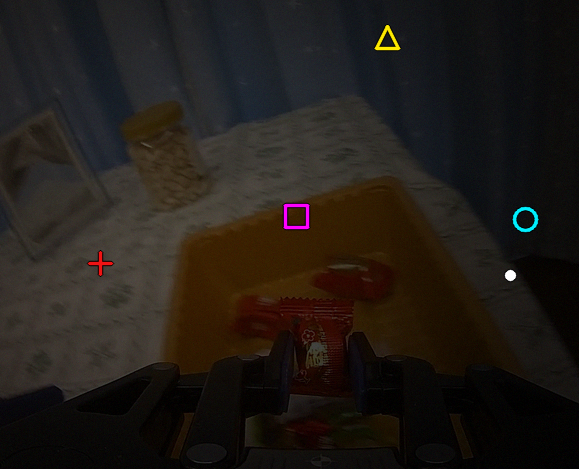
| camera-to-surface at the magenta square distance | 355 mm |
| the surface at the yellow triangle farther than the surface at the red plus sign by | 266 mm |
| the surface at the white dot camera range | 296 mm |
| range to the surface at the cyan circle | 1109 mm |
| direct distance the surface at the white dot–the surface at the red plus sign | 494 mm |
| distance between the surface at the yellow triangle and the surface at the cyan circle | 758 mm |
